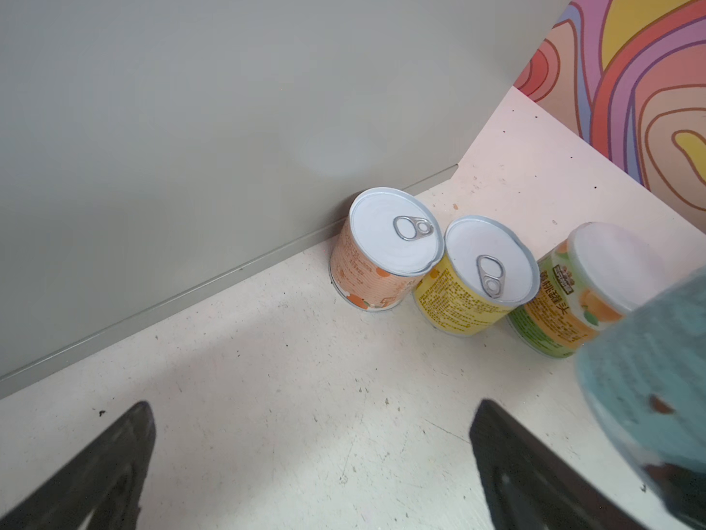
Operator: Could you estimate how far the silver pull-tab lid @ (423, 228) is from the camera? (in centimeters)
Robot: 25.3 cm
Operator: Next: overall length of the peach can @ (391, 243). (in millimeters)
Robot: 95 mm
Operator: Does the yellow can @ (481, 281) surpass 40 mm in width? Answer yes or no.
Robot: yes
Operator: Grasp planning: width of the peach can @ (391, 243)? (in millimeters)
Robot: 66 mm
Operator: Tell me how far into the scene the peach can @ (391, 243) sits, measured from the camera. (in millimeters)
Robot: 238 mm
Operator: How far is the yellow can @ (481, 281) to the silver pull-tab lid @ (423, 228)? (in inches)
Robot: 2.1 in
